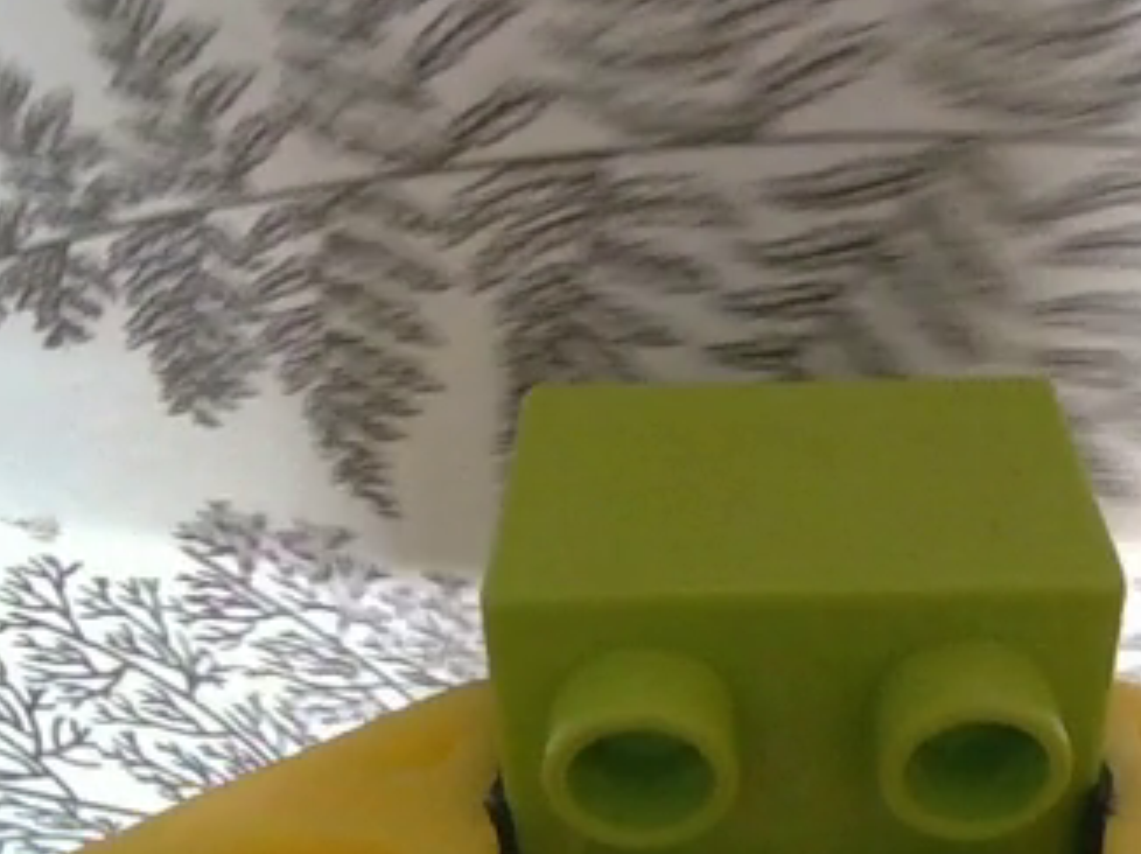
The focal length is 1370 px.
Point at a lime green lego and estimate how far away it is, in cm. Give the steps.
Location: (806, 621)
Opposite edges: (500, 741), (1099, 731)
Span in the image = sqrt((1099 - 500)^2 + (741 - 731)^2) = 599 px
Real span: about 3.3 cm
Distance from the camera = focal length * real span / span in the image = 1370 * 3.3 / 599 = 7.5 cm
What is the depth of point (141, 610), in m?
0.109
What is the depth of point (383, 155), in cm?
9.4
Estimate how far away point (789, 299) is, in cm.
9.9
